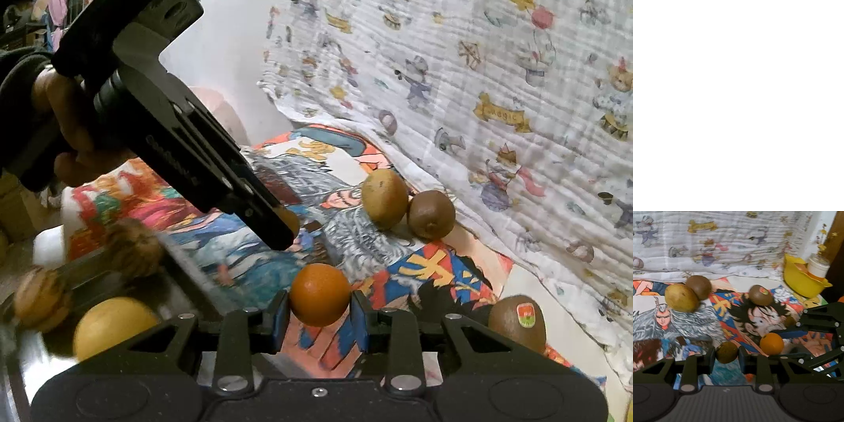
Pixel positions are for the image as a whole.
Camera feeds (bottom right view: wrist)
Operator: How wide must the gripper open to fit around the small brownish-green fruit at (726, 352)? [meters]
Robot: About 0.029 meters.
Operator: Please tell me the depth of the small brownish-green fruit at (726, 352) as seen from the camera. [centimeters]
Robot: About 15.1 centimeters.
